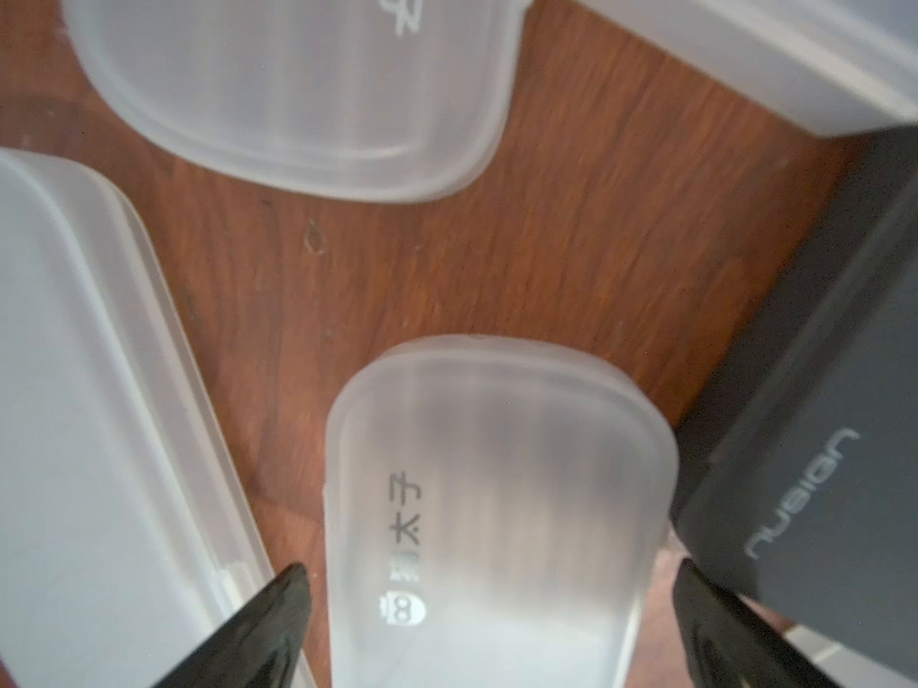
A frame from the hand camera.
How much lateral travel brings the tool tip in line with the black case at (907,416) (cm)? Count right as positive.
6.7
